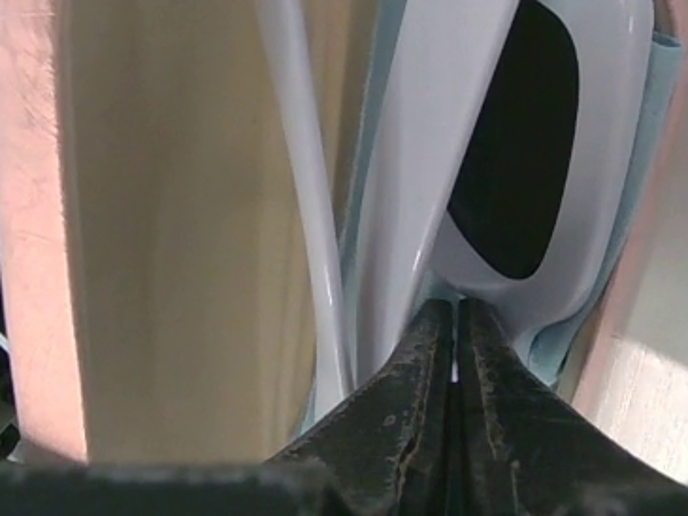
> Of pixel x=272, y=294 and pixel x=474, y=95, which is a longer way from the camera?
Farther: pixel x=272, y=294
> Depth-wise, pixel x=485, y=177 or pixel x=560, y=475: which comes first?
Going with pixel x=560, y=475.
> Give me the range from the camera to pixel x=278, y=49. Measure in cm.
Pixel x=278, y=49 sits about 12.8 centimeters away.
